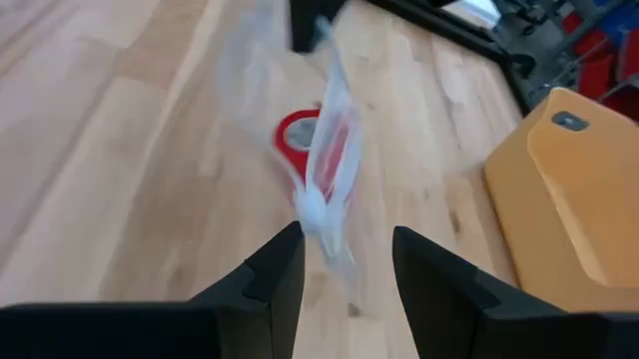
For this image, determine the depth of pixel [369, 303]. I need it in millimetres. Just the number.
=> 258
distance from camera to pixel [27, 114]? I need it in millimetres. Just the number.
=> 229
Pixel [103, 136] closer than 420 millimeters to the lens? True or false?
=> True.
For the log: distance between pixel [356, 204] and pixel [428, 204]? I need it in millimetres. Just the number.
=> 91
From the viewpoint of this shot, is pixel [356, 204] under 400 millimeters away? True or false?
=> True.
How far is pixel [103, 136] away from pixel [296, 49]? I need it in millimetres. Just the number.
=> 181
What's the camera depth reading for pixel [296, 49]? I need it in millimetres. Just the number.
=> 151
